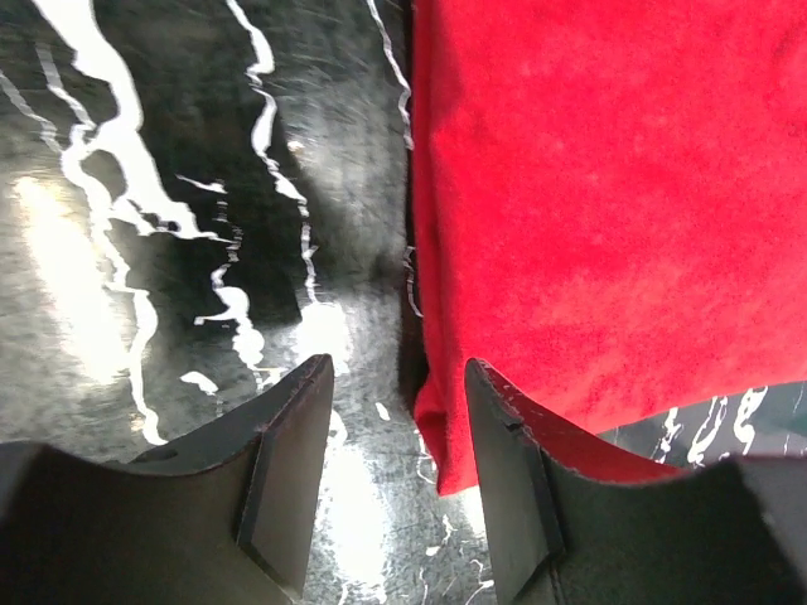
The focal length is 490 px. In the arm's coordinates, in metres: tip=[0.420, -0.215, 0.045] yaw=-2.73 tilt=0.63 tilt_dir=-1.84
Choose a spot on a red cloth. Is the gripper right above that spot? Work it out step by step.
Red cloth: at (612, 145)
Spot straight below the gripper: (363, 330)
Gap right in the picture ≈ 0.076 m
Gap up in the picture ≈ 0.064 m
Picture right, in the arm's axes = (cos(yaw), sin(yaw)) = (cos(-2.73), sin(-2.73)) = (-0.916, -0.400)
Picture up, in the arm's axes = (-sin(yaw), cos(yaw)) = (0.400, -0.916)
Move = gap right × picture right + gap up × picture up = 0.076 × (-0.916, -0.400) + 0.064 × (0.400, -0.916) = (-0.044, -0.089) m
Goal = tip + move = (0.420, -0.215) + (-0.044, -0.089) = (0.376, -0.304) m
Length of the move = √((-0.044)² + (-0.089)²) = 0.099 m
Lined up (within 0.02 m)? 0.099 ≥ 0.02, so no
